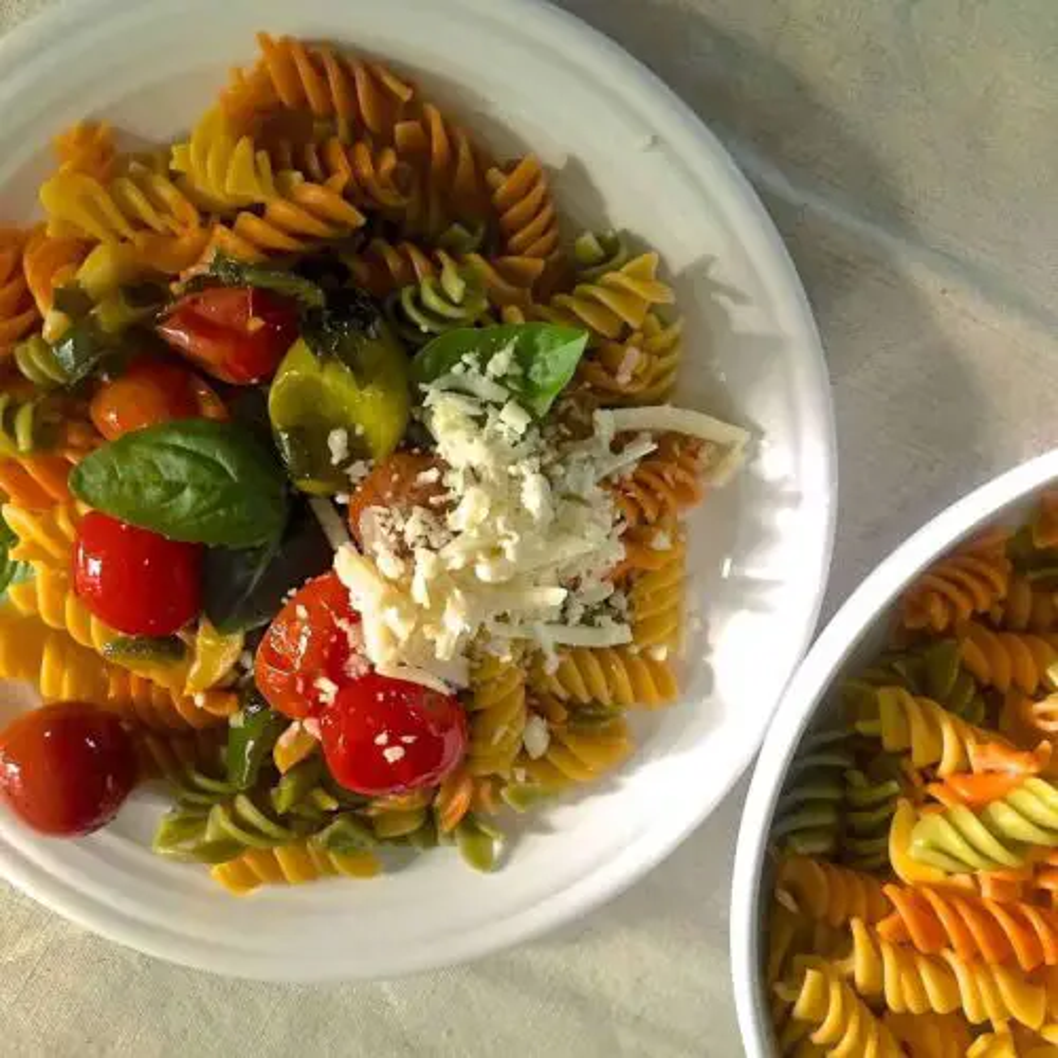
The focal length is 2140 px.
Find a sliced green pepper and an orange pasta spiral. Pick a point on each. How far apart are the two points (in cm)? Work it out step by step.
Sliced green pepper: pixel (339, 409), depth ≈ 42.4 cm
Orange pasta spiral: pixel (318, 89), depth ≈ 41.6 cm
Offset across the image ≈ 6.2 cm
Depth offset = 42.4 − 41.6 = 0.8 cm
Distance = √(offset across the image² + depth offset²) = √(6.2² + 0.8²) = 6.3 cm
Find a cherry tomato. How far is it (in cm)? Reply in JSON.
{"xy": [307, 646], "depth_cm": 43.7}
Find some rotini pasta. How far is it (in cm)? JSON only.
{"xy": [959, 585], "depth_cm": 43.1}
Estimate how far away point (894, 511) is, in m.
0.465
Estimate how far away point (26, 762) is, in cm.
45.1
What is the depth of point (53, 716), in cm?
45.6
